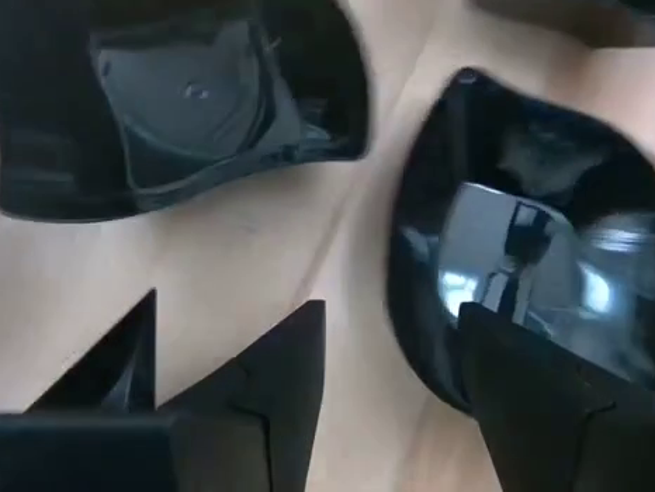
The gripper-frame move from the fingertips to the pointed teardrop dish at pixel [539, 253] is 44 mm right, 6 mm up and 28 mm forward.
